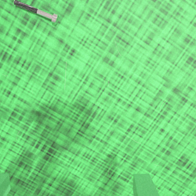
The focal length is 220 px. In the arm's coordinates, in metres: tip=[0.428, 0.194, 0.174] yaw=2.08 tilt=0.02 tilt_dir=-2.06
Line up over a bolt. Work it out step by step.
Bolt: pixel (38, 11)
Going straight down, the gripper lands at: (87, 124)
Offset right in the picture: about -0.034 m
Offset up in the picture: about 0.090 m
Picture right, in the arm's axes = (cos(yaw), sin(yaw)) = (cos(2.08), sin(2.08)) = (-0.487, 0.873)
Picture up, in the arm's axes = (-sin(yaw), cos(yaw)) = (-0.873, -0.487)
Move = offset right * picture right + offset up * picture up = -0.034 * (-0.487, 0.873) + 0.090 * (-0.873, -0.487) = (-0.062, -0.074) m
Goal = tip + move = (0.428, 0.194) + (-0.062, -0.074) = (0.366, 0.120) m
Distance to move = sqrt((-0.062)^2 + (-0.074)^2) = 0.097 m
Lined up already (within 0.02 m)? 0.097 >= 0.02, so no
